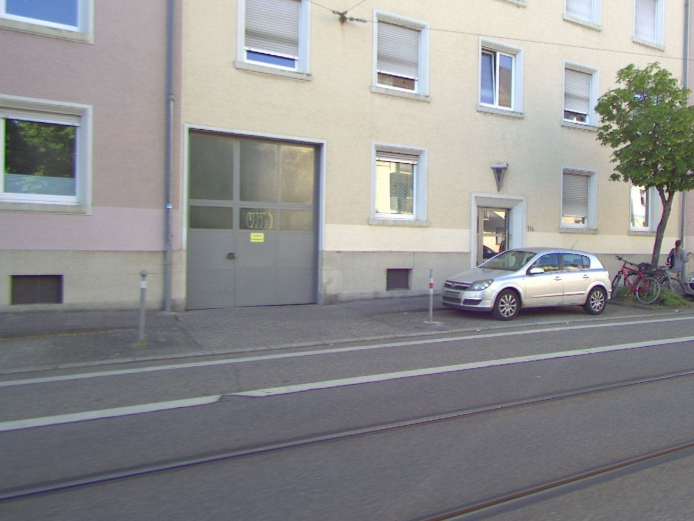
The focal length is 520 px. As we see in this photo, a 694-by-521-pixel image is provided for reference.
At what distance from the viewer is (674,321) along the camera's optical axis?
9.92 meters

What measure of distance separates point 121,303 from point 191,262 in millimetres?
1550

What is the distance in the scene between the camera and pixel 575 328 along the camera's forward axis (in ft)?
30.2

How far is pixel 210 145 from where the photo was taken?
38.3 ft

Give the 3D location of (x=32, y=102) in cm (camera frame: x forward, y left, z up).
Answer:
(1006, 570, 277)

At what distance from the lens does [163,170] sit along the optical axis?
11019 millimetres

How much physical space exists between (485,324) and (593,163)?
9.44 meters

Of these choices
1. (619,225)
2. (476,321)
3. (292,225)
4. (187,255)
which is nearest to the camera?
(476,321)

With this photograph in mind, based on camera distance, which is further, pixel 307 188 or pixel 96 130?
pixel 307 188

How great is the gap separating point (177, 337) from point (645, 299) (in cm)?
1128

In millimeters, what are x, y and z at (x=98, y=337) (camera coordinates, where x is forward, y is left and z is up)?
(8540, 3803, -1137)

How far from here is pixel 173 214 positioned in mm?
11143

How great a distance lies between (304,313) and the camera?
10.9m

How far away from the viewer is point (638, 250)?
17.2 metres

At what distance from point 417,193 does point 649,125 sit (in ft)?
20.9

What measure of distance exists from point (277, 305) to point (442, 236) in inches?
190

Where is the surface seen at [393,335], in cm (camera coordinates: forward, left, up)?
(882, -80, -121)

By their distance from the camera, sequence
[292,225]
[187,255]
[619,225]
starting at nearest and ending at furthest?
[187,255] → [292,225] → [619,225]

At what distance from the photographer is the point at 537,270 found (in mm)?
10803

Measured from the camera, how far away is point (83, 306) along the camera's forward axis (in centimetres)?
1052

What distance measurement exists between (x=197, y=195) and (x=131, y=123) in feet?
6.07

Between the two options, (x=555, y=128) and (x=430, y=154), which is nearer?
(x=430, y=154)

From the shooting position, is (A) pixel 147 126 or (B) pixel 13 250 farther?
(A) pixel 147 126
